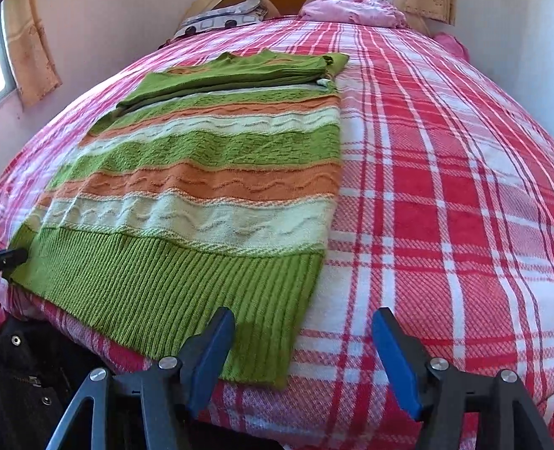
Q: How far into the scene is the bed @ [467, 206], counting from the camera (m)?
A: Looks like 0.155 m.
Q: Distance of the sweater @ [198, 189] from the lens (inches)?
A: Somewhere near 7.8 in.
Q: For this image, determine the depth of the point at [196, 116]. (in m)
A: Roughly 0.273 m from the viewpoint.
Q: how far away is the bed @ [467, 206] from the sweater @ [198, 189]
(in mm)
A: I get 209 mm.
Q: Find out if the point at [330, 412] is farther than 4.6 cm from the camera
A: yes
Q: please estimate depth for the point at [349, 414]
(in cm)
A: Estimated at 9.0 cm.
